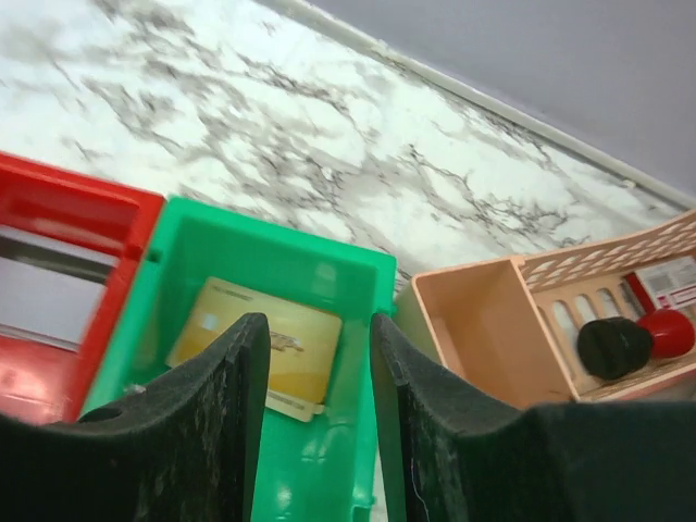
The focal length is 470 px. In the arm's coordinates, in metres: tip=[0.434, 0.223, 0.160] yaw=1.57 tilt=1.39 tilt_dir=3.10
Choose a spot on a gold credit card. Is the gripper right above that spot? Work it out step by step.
Gold credit card: pixel (303, 326)
Going straight down, the gripper lands at: (264, 415)
Gap right in the image ≈ 0.019 m
Gap up in the image ≈ 0.050 m
Image right, in the arm's axes = (cos(yaw), sin(yaw)) = (cos(1.57), sin(1.57)) = (0.001, 1.000)
Image up, in the arm's axes = (-sin(yaw), cos(yaw)) = (-1.000, 0.001)
Move = gap right × image right + gap up × image up = 0.019 × (0.001, 1.000) + 0.050 × (-1.000, 0.001) = (-0.050, 0.019) m
Target = tip + move = (0.434, 0.223) + (-0.050, 0.019) = (0.384, 0.242) m
Distance to move = √((-0.050)² + 0.019²) = 0.053 m
Lined up (within 0.02 m)? 0.053 ≥ 0.02, so no
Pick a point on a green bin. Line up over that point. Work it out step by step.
Green bin: pixel (295, 265)
Going straight down, the gripper lands at: (264, 415)
Gap right in the image ≈ 0.005 m
Gap up in the image ≈ 0.067 m
Image right, in the arm's axes = (cos(yaw), sin(yaw)) = (cos(1.57), sin(1.57)) = (0.001, 1.000)
Image up, in the arm's axes = (-sin(yaw), cos(yaw)) = (-1.000, 0.001)
Move = gap right × image right + gap up × image up = 0.005 × (0.001, 1.000) + 0.067 × (-1.000, 0.001) = (-0.067, 0.005) m
Target = tip + move = (0.434, 0.223) + (-0.067, 0.005) = (0.367, 0.228) m
Distance to move = √((-0.067)² + 0.005²) = 0.067 m
Already lined up (within 0.02 m)? 0.067 ≥ 0.02, so no
